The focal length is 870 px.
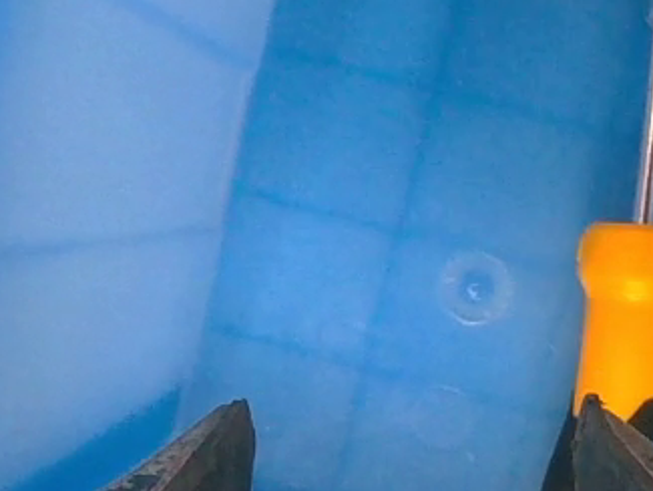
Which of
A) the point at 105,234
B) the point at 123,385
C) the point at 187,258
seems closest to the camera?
the point at 105,234

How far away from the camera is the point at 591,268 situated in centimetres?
17.7

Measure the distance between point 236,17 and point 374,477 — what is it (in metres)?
0.11

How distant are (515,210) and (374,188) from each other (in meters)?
0.03

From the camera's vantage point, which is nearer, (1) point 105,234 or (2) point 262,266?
(1) point 105,234

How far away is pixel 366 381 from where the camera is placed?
20.9 centimetres

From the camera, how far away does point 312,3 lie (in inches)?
8.13

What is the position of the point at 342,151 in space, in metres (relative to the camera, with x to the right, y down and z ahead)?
(0.004, -0.021, 0.207)

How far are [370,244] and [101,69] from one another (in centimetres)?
8.8

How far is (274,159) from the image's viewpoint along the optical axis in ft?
0.69

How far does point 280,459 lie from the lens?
0.21m

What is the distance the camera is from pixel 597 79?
19.7 centimetres

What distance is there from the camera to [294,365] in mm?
212

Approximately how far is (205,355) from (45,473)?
0.07 meters

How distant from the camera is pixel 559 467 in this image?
0.19 m

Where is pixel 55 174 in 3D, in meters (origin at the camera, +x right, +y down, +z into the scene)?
(-0.038, -0.010, 0.129)

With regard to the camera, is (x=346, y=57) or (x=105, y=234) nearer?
(x=105, y=234)
